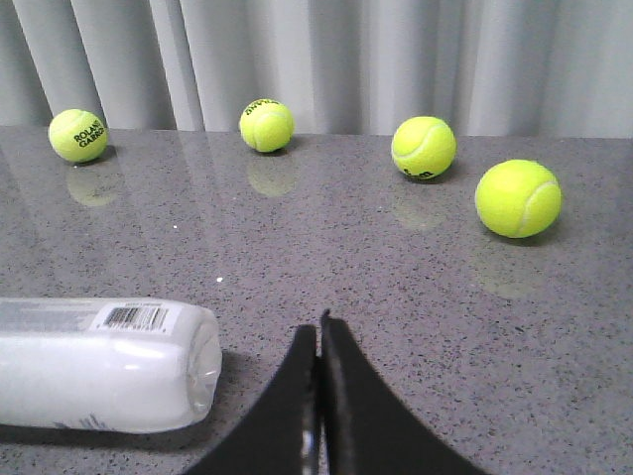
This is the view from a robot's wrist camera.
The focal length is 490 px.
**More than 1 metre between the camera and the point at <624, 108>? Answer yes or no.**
no

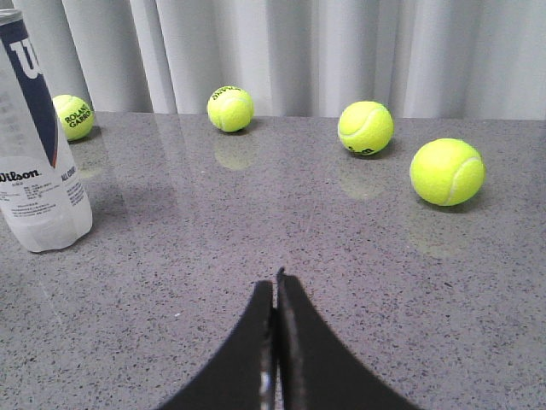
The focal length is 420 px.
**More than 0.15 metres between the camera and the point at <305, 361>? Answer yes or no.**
no

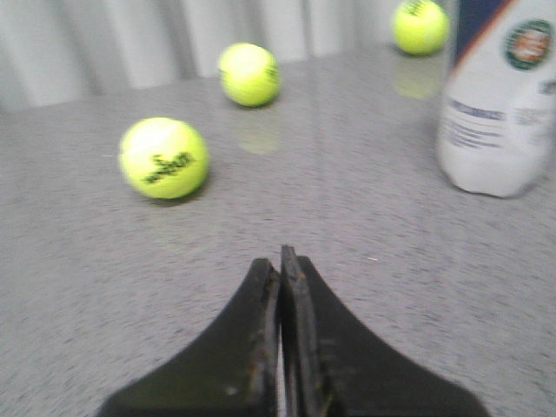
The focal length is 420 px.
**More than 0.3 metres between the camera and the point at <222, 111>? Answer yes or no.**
yes

